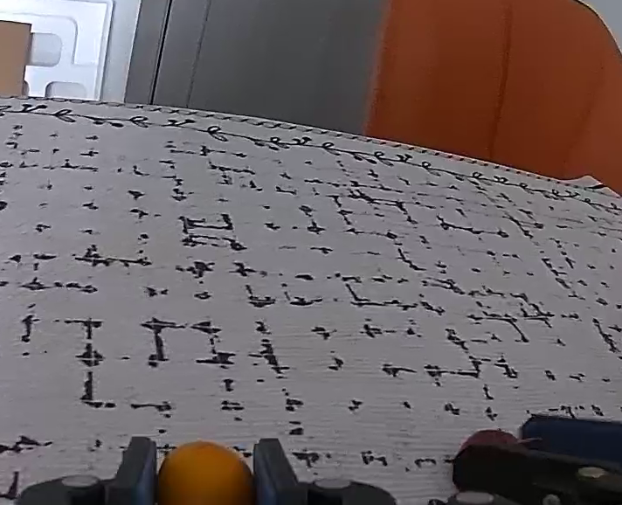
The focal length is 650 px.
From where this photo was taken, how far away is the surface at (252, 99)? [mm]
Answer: It's 1711 millimetres away.
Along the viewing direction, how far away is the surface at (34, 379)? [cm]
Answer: It's 19.4 centimetres away.
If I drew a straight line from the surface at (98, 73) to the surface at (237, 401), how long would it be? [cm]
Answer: About 150.4 centimetres.
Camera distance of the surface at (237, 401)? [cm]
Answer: It's 21.4 centimetres away.
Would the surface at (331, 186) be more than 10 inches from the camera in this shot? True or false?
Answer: true
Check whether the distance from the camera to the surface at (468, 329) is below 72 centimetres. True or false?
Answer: true
